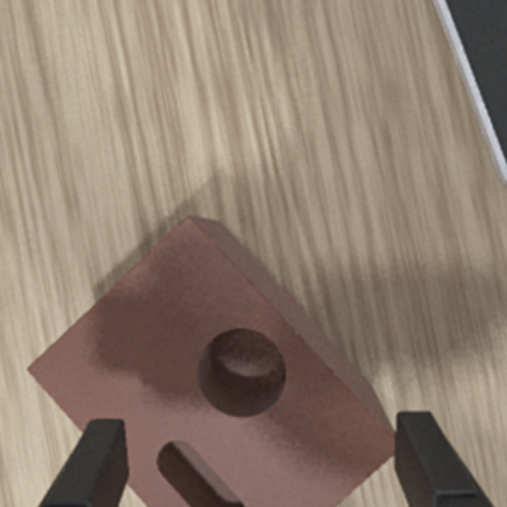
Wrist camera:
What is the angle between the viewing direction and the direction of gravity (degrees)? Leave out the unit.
5

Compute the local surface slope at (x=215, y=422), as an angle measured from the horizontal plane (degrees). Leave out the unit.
1

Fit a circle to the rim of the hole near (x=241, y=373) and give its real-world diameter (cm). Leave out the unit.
2.8

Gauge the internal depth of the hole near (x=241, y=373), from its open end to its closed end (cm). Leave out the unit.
2.3

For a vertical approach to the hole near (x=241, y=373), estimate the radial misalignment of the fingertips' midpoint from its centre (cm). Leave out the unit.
1.1

